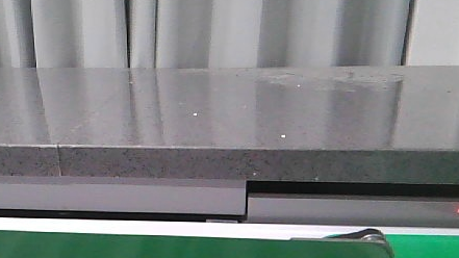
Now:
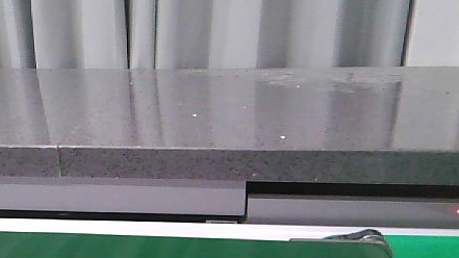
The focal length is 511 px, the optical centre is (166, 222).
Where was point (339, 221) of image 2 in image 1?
[341, 220]
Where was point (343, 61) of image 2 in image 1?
[344, 61]
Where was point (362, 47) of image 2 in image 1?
[362, 47]
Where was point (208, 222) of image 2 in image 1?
[209, 221]
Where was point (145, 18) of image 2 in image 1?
[145, 17]
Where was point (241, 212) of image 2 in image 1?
[242, 212]
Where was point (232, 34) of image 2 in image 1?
[232, 34]
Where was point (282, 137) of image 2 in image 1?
[282, 136]
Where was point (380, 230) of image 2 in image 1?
[381, 229]
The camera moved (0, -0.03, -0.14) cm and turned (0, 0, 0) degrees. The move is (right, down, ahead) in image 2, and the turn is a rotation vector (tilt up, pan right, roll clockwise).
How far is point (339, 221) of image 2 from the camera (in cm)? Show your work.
Match in image 1: (341, 220)
Lens distortion: small
Corrected for the turn = (341, 220) rotated by (0, 0, 0) degrees = (341, 220)
Parallax in x = 341 − 339 = 2 px, too small to triangulate
Estimated depth ≈ 61.4 cm
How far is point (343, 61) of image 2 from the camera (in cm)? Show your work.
Match in image 1: (344, 61)
Lens distortion: small
Corrected for the turn = (344, 61) rotated by (0, 0, 0) degrees = (344, 61)
Parallax in x = 344 − 343 = 1 px, too small to triangulate
Estimated depth ≈ 119.5 cm
